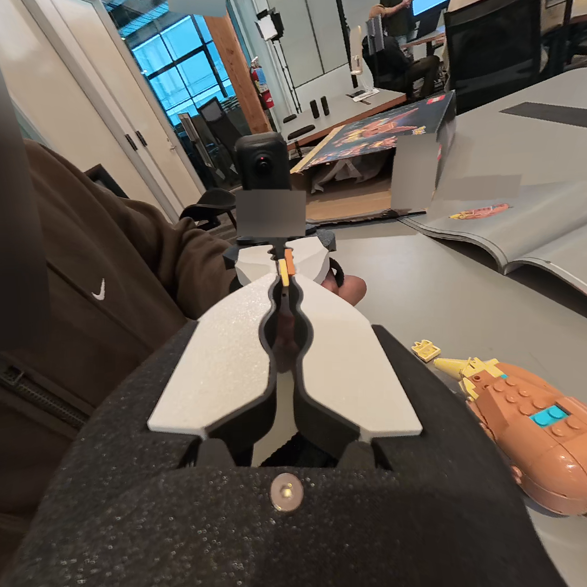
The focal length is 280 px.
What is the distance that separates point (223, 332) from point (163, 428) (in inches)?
1.32

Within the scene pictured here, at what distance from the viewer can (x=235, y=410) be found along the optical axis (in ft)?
0.220

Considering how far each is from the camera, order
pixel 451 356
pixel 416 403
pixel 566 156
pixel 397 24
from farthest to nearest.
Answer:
pixel 397 24 → pixel 566 156 → pixel 451 356 → pixel 416 403

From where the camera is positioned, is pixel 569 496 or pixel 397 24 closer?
pixel 569 496

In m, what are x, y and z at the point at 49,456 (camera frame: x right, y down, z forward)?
(-0.152, 0.102, 0.171)

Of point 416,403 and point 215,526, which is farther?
point 416,403

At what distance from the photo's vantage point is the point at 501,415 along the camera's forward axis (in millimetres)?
155

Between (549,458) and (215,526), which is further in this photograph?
(549,458)

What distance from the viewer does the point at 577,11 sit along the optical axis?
5.730 feet

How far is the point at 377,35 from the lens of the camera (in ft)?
10.492

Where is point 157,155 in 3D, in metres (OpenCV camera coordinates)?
(-1.592, -1.596, 3.245)

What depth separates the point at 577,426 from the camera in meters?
0.133

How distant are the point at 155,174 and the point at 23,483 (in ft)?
11.360

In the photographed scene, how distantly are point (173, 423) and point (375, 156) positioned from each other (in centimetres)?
61.3

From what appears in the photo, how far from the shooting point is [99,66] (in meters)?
2.750

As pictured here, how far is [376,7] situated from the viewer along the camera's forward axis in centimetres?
312.7

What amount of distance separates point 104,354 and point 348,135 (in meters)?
0.594

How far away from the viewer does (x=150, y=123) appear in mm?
3344

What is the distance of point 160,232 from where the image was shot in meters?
0.387

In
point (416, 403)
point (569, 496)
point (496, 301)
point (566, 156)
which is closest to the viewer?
point (416, 403)

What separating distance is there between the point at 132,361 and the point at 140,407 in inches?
9.12

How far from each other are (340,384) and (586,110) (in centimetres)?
68.4

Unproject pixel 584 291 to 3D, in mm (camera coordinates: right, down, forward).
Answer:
(212, -1, 212)
